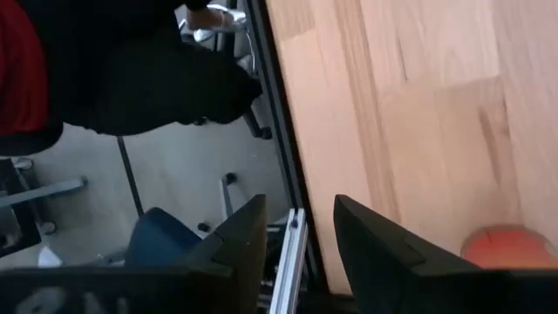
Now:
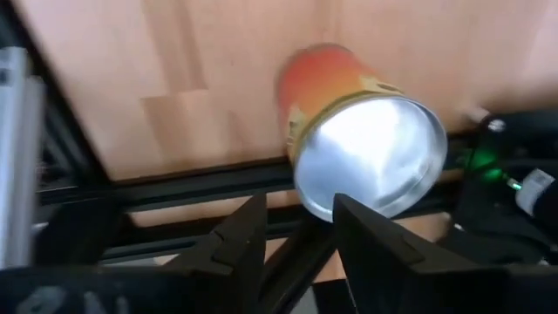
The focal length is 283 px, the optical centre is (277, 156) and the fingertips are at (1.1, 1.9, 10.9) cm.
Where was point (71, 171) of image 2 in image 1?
[308, 278]
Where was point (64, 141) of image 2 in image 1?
[309, 258]
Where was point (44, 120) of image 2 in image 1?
[304, 247]
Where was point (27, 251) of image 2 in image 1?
out of view
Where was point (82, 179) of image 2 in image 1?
[312, 284]
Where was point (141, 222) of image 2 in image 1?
out of view
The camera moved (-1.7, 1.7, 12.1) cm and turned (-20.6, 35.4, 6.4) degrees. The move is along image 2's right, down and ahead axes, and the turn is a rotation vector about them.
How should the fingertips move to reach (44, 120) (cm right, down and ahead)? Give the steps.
Match in image 1: (304, 247)
Lens distortion: small
With the camera's turn undone = (304, 247) rotated by (20.6, -35.4, -6.4) degrees = (121, 151)
Shift in x = 121 - 44 = 77 px
Pixels from centre = 121 - 277 = -156 px
Depth = (focal length * move right - pixels from centre * move ahead) / shift = (283 * (-1.7) - (-156) * 12.1) / 77 = (-481.1 - (-1887.6)) / 77 = 1406.5 / 77 = 18.3 cm
Right of the camera ~ -15.3 cm
Down from the camera ~ -2.3 cm
From the fingertips = (right, down, depth) - fingertips = (-15.3, -2.3, 18.3) - (1.1, 1.9, 10.9) = (-16.4, -4.2, 7.4) cm
Between the fingers? no
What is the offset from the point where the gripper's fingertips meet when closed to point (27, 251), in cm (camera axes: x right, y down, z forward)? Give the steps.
Match in image 1: out of view, so can't triangulate
Estimated depth ~ 14.6 cm
Right of the camera ~ -13.1 cm
Down from the camera ~ 5.0 cm
From the fingertips = (right, down, depth) - fingertips = (-13.1, 5.0, 14.6) - (1.1, 1.9, 10.9) = (-14.2, 3.1, 3.7) cm
Between the fingers? no
